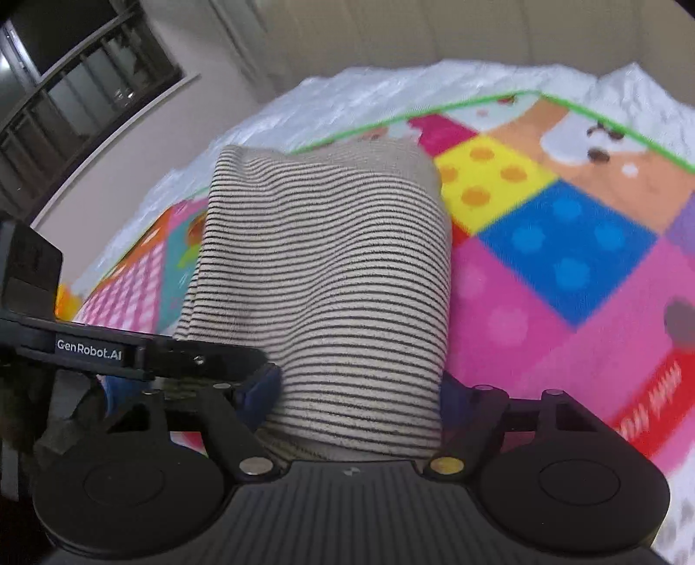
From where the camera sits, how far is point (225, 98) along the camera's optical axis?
5.362ft

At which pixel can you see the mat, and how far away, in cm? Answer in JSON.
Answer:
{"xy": [565, 261], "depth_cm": 16.7}

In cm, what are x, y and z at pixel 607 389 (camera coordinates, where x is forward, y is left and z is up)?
(11.5, -11.6, -3.9)

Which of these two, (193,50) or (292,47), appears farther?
(193,50)

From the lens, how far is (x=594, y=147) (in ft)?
0.710

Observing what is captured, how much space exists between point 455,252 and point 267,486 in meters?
0.184

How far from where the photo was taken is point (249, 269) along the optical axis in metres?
0.165

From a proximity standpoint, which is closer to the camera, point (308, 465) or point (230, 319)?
point (308, 465)

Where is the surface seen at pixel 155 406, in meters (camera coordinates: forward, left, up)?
(0.078, 0.055, -0.029)

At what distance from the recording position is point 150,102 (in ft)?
4.517

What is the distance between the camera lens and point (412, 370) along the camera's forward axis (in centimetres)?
11.9

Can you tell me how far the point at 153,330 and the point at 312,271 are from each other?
0.697ft

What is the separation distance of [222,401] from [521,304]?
0.498ft

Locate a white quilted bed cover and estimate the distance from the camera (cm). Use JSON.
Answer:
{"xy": [391, 91], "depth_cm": 46.5}

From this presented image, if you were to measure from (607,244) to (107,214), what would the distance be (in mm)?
2084

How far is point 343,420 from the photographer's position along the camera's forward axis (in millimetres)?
114

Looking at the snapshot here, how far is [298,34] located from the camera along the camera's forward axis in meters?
0.651

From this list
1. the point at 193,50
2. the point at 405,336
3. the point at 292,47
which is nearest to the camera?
the point at 405,336

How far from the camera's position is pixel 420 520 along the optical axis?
0.149 feet
